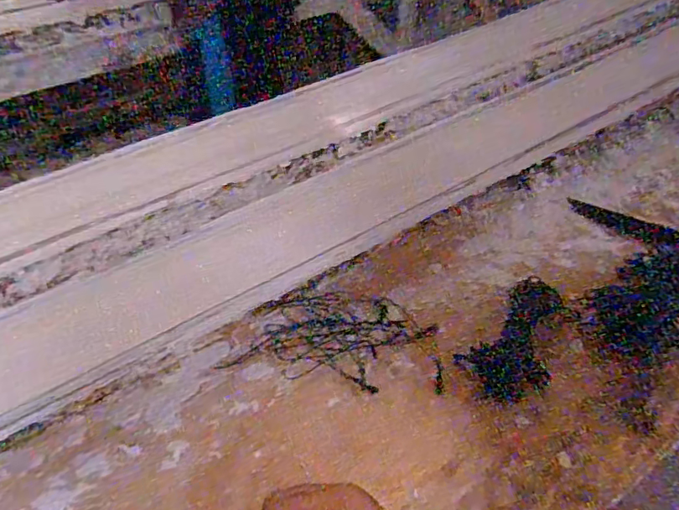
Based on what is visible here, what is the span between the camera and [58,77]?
1255 mm

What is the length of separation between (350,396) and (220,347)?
13.5 cm

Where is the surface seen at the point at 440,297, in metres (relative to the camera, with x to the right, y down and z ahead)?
(0.103, 0.043, 0.504)

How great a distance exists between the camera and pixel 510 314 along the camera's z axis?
473mm

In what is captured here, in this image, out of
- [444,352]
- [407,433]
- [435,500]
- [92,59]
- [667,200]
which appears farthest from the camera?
[92,59]

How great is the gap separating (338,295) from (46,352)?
0.286 metres

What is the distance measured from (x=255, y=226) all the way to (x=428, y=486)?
34.3 cm

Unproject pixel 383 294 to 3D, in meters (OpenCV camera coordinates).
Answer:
(0.045, 0.041, 0.508)

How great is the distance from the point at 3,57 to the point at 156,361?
1.174 metres

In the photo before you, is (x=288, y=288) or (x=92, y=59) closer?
(x=288, y=288)

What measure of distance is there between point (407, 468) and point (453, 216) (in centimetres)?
30.9

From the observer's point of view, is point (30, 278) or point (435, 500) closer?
point (435, 500)

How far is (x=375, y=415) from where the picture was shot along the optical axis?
414 millimetres

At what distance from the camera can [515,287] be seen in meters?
0.504

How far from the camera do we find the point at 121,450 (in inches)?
15.92

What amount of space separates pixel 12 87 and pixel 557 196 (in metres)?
1.287

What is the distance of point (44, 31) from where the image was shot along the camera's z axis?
1225 millimetres

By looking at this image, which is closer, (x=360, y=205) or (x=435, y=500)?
(x=435, y=500)

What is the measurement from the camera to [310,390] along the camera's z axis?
434 millimetres

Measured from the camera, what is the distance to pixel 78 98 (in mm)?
1020

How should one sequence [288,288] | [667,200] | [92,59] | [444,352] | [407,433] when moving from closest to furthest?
[407,433], [444,352], [288,288], [667,200], [92,59]

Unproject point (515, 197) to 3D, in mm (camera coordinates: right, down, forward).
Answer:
(216, -70, 604)

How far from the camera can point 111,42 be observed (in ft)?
4.162
